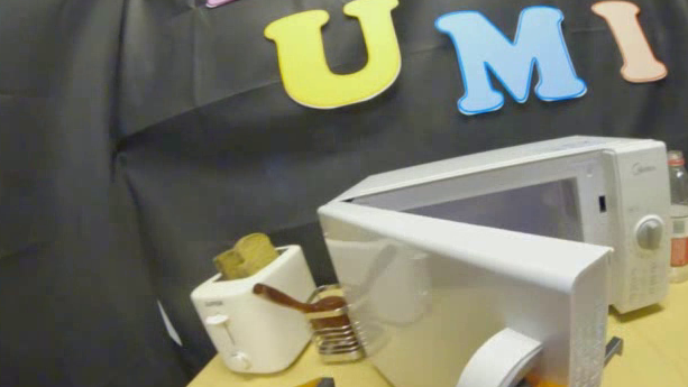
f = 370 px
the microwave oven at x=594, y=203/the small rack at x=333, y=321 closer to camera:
The microwave oven
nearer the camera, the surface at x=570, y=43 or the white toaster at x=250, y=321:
The white toaster at x=250, y=321
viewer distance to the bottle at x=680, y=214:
0.37 meters
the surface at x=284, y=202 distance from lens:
0.86 meters
